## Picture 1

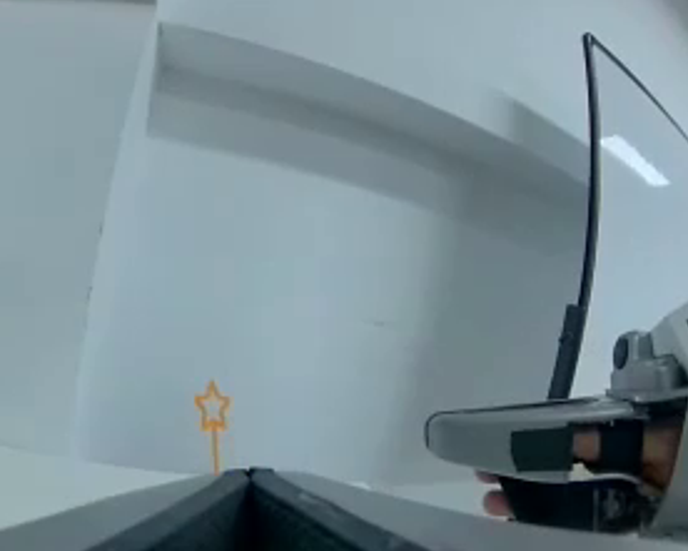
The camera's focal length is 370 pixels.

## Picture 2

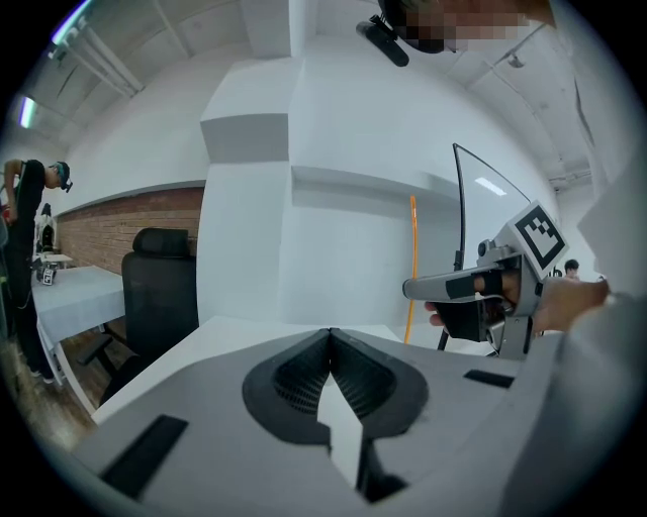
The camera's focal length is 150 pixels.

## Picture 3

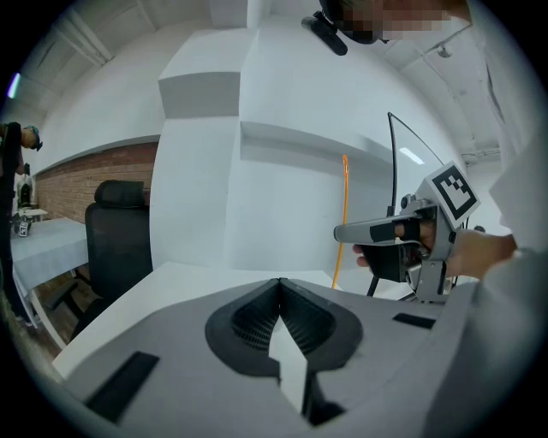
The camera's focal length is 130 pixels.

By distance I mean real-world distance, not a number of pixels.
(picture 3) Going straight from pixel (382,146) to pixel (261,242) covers 40.6 in.
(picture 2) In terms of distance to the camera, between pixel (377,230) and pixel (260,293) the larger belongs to pixel (377,230).
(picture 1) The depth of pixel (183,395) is 26.1 in.
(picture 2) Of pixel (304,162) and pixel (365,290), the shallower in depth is pixel (304,162).
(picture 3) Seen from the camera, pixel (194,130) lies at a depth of 18.7 in.
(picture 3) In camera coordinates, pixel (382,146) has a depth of 26.2 in.
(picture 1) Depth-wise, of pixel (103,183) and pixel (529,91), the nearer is pixel (103,183).
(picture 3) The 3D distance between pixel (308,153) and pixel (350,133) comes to 11.1 in.
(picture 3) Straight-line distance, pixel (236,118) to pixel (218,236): 21.5 in.
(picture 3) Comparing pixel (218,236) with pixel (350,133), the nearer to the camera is pixel (218,236).
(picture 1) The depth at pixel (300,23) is 23.5 in.
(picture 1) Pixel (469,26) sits 30.3 in from the camera.
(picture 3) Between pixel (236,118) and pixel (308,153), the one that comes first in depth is pixel (236,118).
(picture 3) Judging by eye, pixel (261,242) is 29.9 in from the camera.
